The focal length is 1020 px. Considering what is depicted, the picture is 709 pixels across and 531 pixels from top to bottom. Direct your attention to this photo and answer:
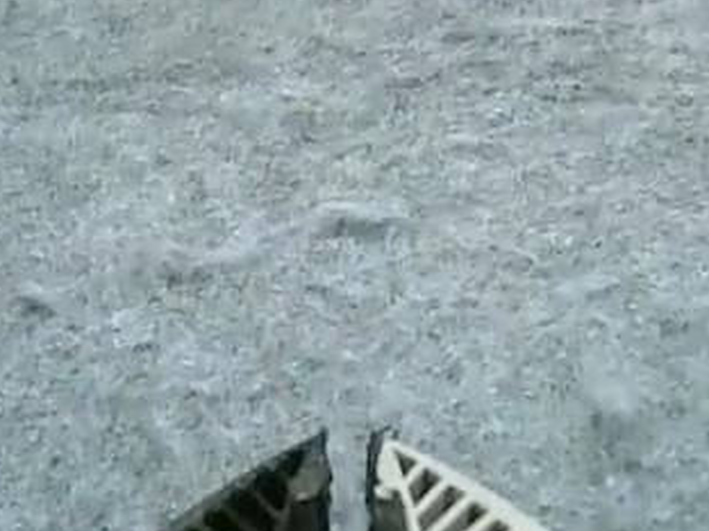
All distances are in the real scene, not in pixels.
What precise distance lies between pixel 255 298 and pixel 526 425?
56mm

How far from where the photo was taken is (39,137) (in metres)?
0.220

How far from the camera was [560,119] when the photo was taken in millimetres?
189

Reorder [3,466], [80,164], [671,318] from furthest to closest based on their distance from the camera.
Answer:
[80,164] > [3,466] > [671,318]

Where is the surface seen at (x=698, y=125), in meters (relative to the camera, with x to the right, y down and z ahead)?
(0.061, -0.025, 0.181)

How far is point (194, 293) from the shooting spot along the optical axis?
0.638 feet

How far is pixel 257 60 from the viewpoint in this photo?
21.3 centimetres

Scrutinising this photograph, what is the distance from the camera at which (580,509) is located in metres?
0.159

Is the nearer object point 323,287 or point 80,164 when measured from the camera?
point 323,287

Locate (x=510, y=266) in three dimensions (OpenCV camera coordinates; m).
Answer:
(0.027, 0.000, 0.179)

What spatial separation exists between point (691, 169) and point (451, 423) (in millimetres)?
61

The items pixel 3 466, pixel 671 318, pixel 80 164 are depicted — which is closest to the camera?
pixel 671 318

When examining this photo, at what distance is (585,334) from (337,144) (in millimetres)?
62

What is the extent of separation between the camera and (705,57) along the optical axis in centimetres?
18.6

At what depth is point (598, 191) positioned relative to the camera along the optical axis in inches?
7.10

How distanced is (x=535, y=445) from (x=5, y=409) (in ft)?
0.327

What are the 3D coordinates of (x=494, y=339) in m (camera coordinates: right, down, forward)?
(0.024, 0.013, 0.174)

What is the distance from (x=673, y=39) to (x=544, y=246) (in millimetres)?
47

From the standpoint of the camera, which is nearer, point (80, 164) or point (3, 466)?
point (3, 466)

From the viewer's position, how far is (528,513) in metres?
0.161

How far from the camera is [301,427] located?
177 millimetres

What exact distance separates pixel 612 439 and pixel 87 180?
0.117 metres
